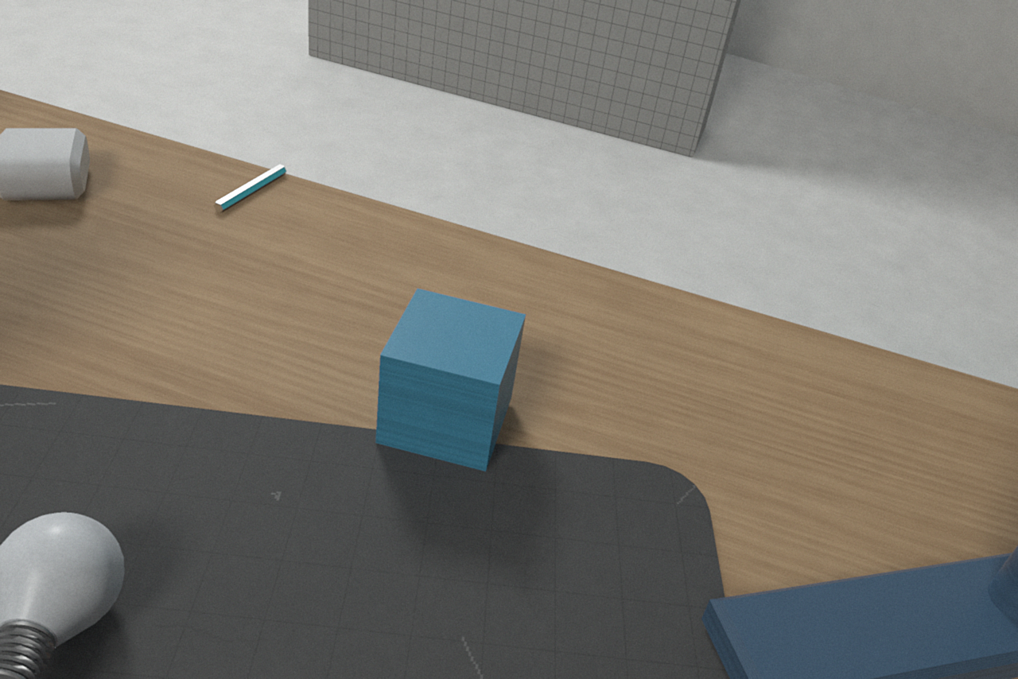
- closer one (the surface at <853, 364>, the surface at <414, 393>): the surface at <414, 393>
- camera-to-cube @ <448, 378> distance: 25 centimeters
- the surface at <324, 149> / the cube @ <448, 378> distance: 156 centimeters
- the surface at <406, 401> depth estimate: 26 centimeters
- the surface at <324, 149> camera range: 173 centimeters
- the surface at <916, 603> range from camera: 23 centimeters
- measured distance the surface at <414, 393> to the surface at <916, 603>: 14 centimeters
